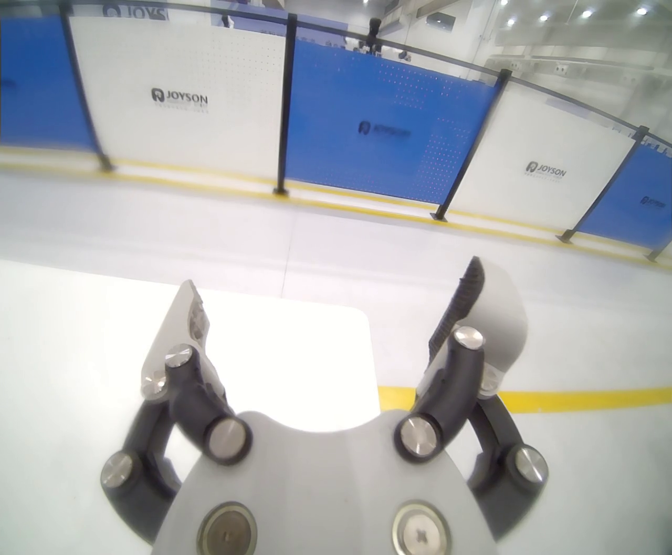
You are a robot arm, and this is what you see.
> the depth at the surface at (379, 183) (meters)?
In this image, the depth of the surface at (379, 183) is roughly 2.082 meters.
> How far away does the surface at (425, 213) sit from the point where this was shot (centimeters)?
The distance between the lens and the surface at (425, 213) is 218.0 centimeters.
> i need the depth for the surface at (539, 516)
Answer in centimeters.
Measured from the camera, the surface at (539, 516) is 76.2 centimeters away.
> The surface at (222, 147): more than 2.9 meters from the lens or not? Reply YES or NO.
NO.
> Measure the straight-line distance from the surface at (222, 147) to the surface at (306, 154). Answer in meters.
The straight-line distance between the surface at (222, 147) and the surface at (306, 154) is 0.639 meters.
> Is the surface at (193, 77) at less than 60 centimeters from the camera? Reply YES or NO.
NO.
